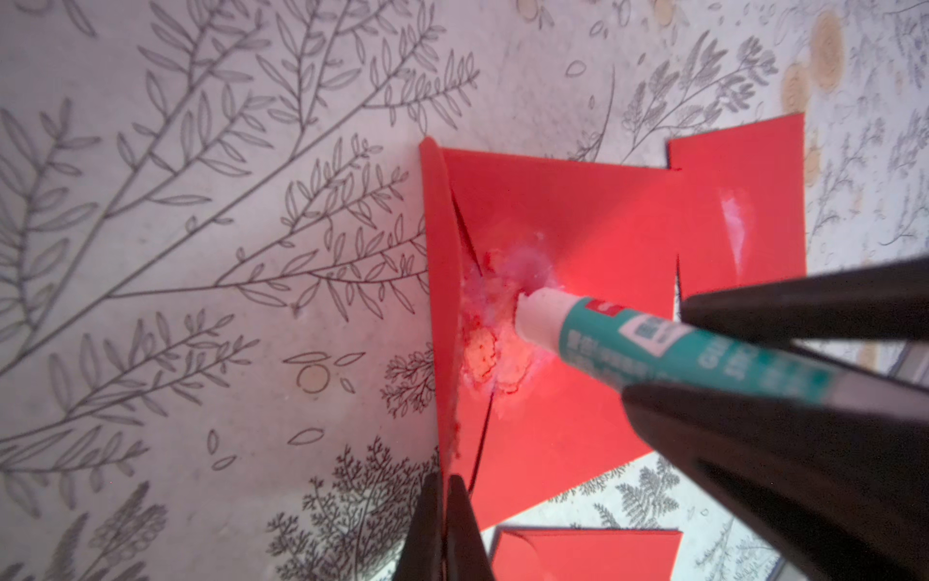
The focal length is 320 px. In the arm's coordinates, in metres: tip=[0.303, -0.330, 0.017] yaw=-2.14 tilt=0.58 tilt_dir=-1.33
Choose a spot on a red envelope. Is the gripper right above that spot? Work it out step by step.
Red envelope: at (537, 553)
Spot straight below the gripper: (453, 485)
Error right in the image: about 0.032 m
Error up in the image: about -0.032 m
Image right, in the arm's axes = (cos(yaw), sin(yaw)) = (cos(-2.14), sin(-2.14)) = (-0.539, -0.842)
Image up, in the arm's axes = (-sin(yaw), cos(yaw)) = (0.842, -0.539)
Move = error right * image right + error up * image up = 0.032 * (-0.539, -0.842) + (-0.032) * (0.842, -0.539) = (-0.044, -0.010) m
New position = tip + move = (0.303, -0.330) + (-0.044, -0.010) = (0.259, -0.340) m
Length of the move = sqrt((-0.044)^2 + (-0.010)^2) = 0.045 m
Lined up (within 0.02 m)? 0.045 >= 0.02, so no
